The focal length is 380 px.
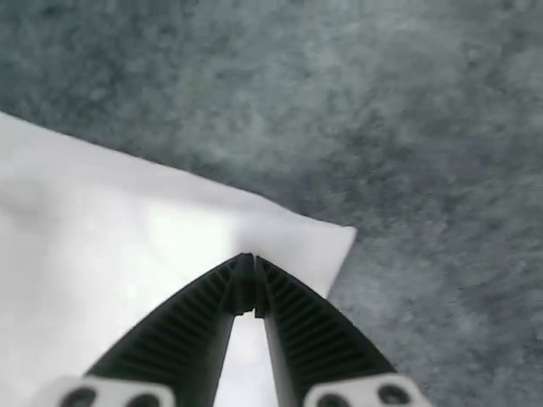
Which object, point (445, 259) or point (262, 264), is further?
point (445, 259)

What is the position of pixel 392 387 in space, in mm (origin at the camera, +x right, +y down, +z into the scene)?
(22, 36, 76)

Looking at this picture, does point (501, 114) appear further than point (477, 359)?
No

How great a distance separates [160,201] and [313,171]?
59mm

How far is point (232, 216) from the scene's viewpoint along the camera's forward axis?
146 millimetres

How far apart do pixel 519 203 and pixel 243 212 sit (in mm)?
104

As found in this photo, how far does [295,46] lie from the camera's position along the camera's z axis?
0.131 m

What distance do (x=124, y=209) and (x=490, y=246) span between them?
14.1 centimetres

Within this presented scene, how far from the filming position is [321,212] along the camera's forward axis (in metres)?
0.146

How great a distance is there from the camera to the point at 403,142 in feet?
0.456

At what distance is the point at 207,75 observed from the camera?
0.134 metres

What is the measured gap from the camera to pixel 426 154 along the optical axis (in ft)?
0.459

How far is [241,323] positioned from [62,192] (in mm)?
86

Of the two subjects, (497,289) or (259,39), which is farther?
(497,289)

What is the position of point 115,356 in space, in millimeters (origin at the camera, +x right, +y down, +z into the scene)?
(-35, 33, 83)

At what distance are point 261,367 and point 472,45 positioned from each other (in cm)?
14.7

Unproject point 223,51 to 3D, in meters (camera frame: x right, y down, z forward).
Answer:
(-0.019, -0.052, 0.132)

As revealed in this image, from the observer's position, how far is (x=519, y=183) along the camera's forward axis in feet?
0.467

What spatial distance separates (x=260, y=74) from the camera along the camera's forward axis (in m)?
0.133

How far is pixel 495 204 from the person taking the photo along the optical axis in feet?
0.474
